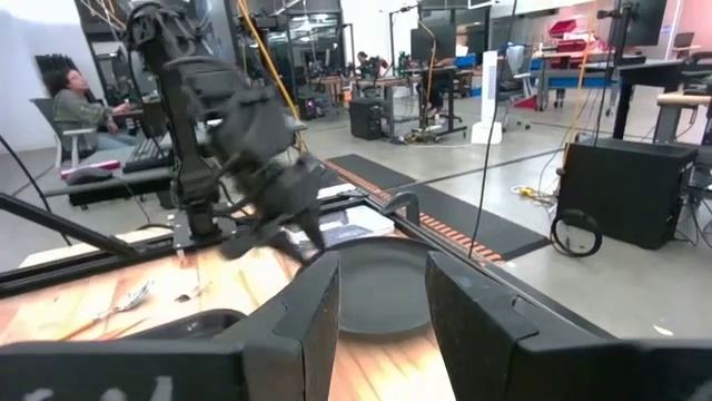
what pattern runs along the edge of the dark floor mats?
Reddish-orange and dark stripes

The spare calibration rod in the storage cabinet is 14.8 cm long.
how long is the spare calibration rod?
14.8 cm

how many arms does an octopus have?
Eight

Find the distance between the spot at 373,283 and the camera.
59 centimeters

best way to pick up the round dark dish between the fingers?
Grip it by the rim and keep it level

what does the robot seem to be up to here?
It seems to be handling tableware on a wooden tabletop.

